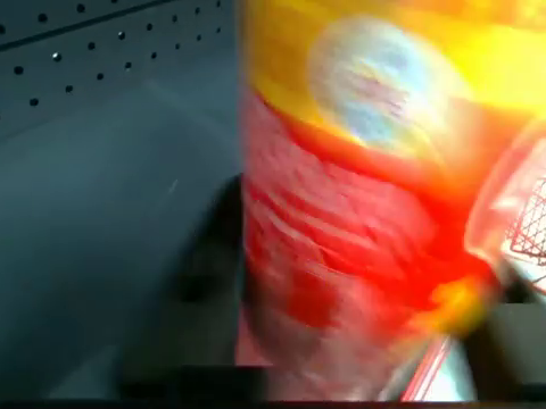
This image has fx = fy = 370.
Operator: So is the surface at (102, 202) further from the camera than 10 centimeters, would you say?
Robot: Yes.
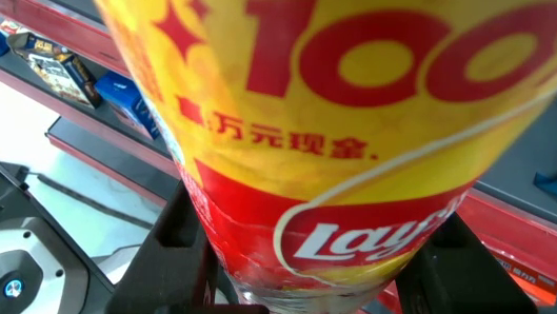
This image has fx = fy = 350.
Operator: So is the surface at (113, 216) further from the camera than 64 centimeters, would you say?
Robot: Yes.
